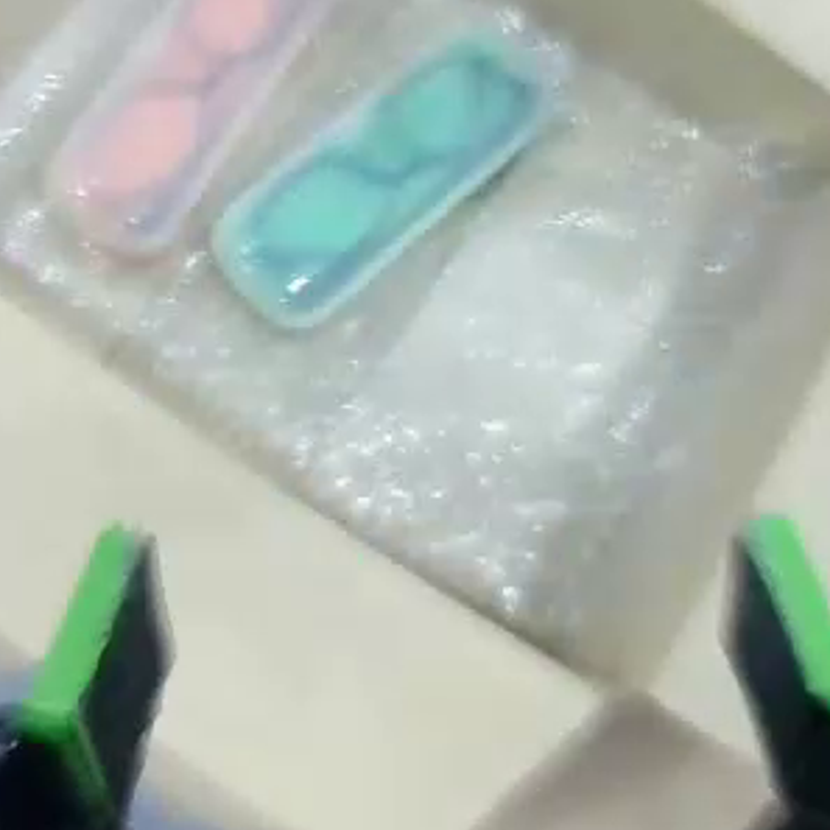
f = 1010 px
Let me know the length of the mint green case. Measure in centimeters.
17.1

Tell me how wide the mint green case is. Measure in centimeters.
6.4

